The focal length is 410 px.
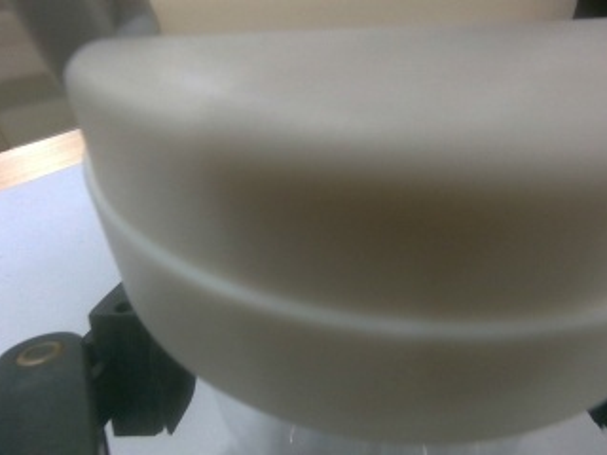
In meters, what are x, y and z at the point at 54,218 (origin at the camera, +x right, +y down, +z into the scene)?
(-0.124, -0.004, 0.213)

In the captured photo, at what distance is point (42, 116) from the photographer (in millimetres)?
1243

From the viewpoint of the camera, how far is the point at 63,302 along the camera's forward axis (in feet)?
0.553

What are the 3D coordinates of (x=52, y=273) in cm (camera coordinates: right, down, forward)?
(-10.7, 2.0, 18.1)

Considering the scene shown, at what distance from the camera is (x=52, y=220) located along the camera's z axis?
0.691 feet

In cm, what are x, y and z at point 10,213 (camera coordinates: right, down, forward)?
(-14.8, -0.7, 21.7)

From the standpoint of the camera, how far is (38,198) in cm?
22.7

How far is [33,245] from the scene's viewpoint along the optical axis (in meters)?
0.196

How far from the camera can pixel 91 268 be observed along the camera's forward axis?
0.183 meters

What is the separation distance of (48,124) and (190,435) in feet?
4.588

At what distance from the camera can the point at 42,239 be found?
199mm

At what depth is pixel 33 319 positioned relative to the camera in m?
0.162

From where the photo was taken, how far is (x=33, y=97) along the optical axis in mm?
1204
